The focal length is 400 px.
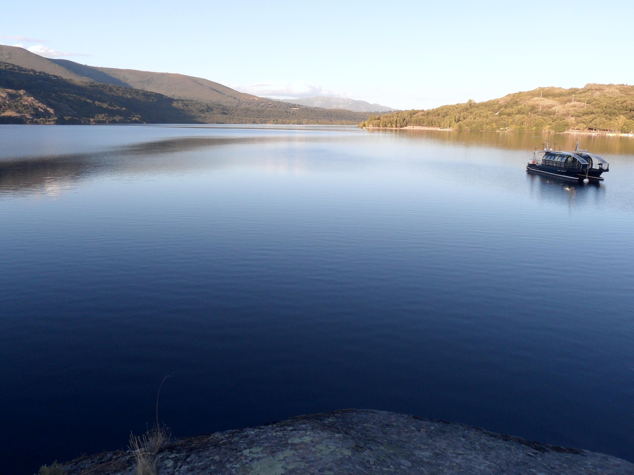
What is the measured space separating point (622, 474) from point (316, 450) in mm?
6243

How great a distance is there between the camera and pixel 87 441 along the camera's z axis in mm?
9105

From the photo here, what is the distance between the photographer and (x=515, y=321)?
578 inches

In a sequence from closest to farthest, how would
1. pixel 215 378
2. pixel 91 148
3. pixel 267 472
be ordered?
pixel 267 472, pixel 215 378, pixel 91 148

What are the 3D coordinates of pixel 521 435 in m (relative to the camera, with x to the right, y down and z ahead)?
(4.82, 4.69, 9.38)

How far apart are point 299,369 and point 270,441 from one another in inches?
137

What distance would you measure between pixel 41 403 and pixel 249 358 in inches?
210

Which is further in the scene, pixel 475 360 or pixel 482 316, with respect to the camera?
pixel 482 316

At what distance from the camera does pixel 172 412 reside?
33.0ft

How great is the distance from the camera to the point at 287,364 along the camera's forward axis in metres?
12.0

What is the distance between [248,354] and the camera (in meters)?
12.4

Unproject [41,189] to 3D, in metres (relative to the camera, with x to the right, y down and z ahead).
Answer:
(-26.14, -4.52, 38.64)

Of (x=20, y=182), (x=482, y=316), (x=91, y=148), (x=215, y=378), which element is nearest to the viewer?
(x=215, y=378)

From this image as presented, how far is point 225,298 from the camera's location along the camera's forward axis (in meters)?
16.2

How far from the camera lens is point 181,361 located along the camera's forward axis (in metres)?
12.1

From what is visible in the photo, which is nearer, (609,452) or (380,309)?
(609,452)

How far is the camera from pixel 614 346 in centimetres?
1339

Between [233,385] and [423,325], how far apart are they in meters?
7.03

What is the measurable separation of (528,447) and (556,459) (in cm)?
55

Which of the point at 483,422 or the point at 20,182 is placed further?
the point at 20,182

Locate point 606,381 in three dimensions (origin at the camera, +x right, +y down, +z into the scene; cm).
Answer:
(838, 417, 1146)

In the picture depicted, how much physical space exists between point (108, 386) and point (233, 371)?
3332 millimetres

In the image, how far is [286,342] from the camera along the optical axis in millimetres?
13181
